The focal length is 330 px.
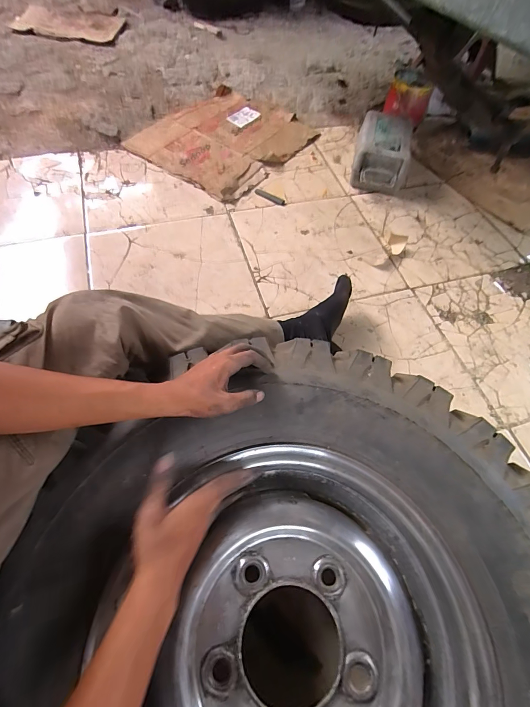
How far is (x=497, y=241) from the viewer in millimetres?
921

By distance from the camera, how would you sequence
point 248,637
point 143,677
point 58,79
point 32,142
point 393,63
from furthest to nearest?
1. point 393,63
2. point 58,79
3. point 32,142
4. point 248,637
5. point 143,677

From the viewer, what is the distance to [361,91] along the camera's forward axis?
121.2 cm

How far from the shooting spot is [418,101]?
100.8cm

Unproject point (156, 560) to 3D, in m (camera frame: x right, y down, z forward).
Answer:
(-0.115, 0.221, 0.353)

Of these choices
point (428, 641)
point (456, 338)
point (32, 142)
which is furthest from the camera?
point (32, 142)

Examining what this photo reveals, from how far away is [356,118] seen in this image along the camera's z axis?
1.158 m

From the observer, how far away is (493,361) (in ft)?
2.462

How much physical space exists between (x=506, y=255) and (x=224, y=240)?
767 millimetres

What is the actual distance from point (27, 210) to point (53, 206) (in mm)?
65

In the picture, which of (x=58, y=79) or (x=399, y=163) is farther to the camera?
(x=58, y=79)

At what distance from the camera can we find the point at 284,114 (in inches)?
44.34

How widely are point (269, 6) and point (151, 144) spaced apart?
910 millimetres

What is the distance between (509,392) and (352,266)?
1.508 ft

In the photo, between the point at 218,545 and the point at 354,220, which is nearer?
the point at 218,545

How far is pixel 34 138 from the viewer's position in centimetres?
102.5

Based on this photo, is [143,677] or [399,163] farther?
[399,163]

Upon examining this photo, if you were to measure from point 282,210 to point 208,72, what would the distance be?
0.786 metres

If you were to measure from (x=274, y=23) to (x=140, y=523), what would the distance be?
6.213ft

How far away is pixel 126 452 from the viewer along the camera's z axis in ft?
1.378

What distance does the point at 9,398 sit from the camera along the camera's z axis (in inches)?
12.96

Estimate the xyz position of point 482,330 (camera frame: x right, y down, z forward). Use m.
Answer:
(0.522, -0.055, 0.794)

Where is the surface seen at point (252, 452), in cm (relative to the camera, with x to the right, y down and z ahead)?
(-1.8, 13.8, 46.2)
